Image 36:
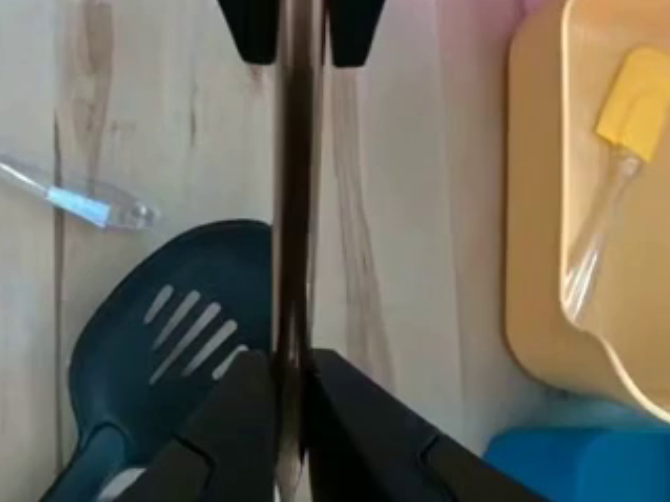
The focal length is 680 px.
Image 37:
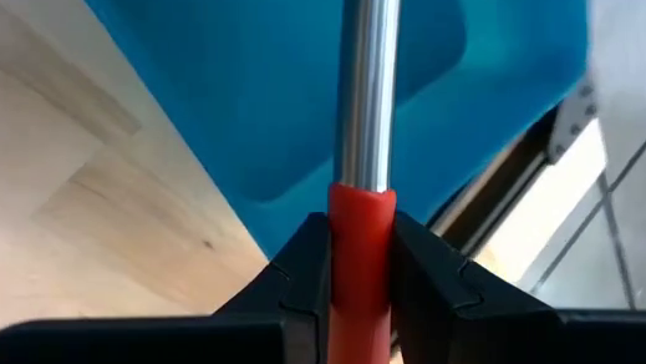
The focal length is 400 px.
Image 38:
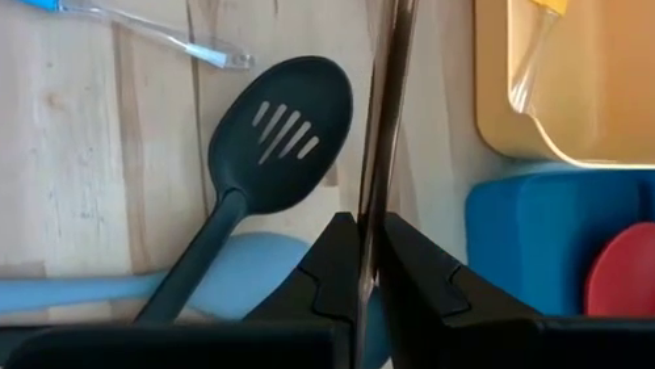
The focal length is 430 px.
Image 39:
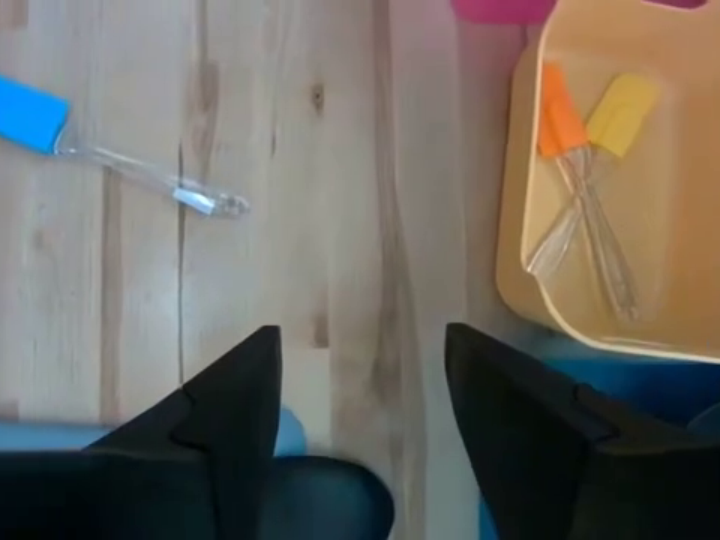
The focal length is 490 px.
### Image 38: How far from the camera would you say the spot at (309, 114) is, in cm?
26.5 centimetres

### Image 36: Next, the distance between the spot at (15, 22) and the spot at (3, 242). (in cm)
8.9 centimetres

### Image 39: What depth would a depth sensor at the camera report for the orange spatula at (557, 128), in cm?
32.2 centimetres

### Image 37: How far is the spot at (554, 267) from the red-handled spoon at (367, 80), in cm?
261.2 centimetres

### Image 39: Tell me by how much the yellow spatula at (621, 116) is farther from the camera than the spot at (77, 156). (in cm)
6.1 centimetres

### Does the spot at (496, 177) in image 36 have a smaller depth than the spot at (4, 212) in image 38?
no

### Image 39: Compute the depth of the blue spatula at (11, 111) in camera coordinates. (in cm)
26.0 centimetres

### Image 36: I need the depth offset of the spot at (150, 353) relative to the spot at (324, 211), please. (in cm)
-4.5 centimetres

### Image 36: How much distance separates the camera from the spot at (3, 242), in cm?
24.5 centimetres

